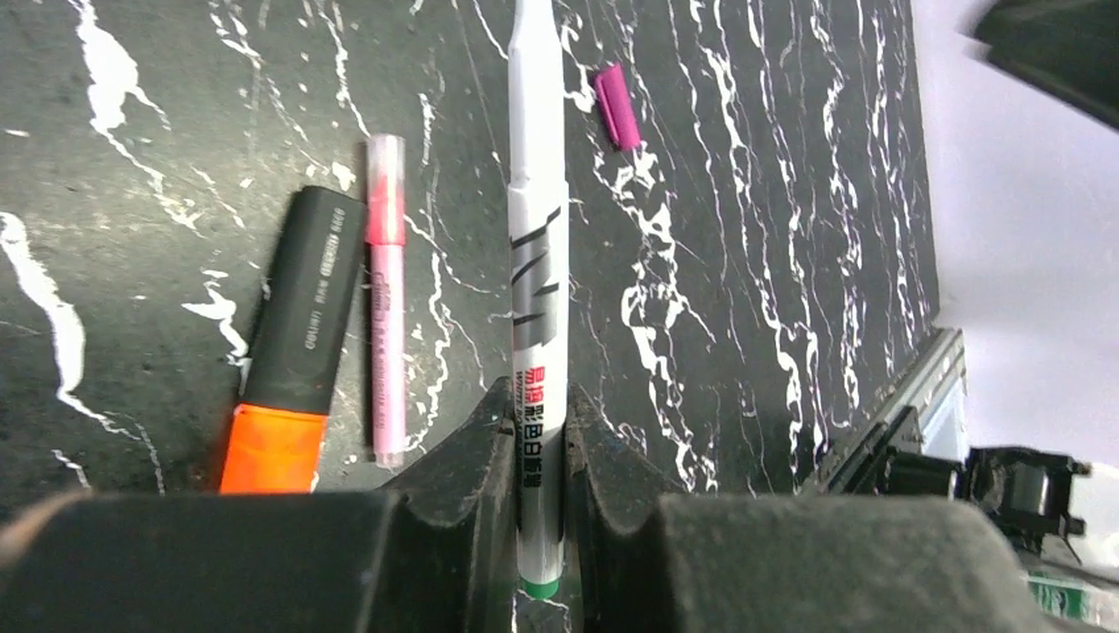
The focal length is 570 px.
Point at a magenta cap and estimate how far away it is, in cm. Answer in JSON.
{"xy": [611, 89], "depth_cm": 28.1}
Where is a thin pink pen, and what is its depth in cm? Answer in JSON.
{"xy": [385, 145], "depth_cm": 20.2}
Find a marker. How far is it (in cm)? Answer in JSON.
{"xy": [537, 181], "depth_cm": 8.9}
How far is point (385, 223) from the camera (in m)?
0.202
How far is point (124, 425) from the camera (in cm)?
16.2
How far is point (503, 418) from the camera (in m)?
0.111
